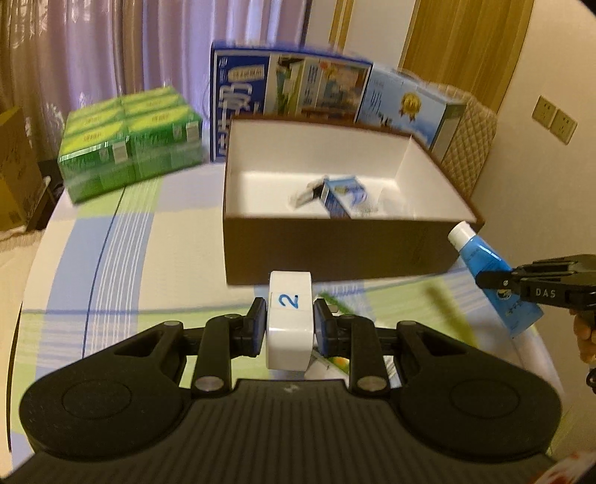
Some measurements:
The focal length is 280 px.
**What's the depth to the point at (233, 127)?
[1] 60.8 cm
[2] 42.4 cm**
[2] 42.4 cm

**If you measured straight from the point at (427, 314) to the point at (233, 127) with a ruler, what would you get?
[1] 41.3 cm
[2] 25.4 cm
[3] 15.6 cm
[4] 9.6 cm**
[1] 41.3 cm

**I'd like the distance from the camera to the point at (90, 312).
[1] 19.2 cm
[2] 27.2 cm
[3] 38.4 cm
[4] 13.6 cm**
[2] 27.2 cm

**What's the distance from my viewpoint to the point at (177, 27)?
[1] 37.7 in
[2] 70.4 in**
[1] 37.7 in

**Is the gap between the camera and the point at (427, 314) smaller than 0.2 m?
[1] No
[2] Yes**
[1] No

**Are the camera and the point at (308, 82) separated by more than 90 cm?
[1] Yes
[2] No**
[2] No

